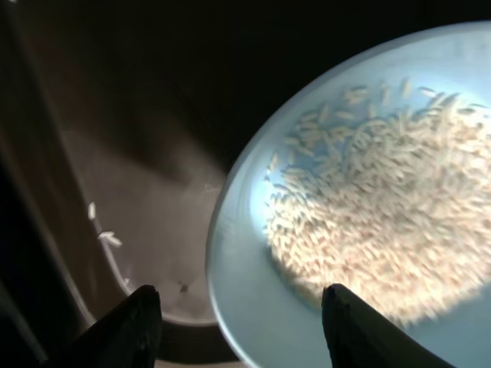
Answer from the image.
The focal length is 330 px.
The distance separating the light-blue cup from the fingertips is 9.2 centimeters.
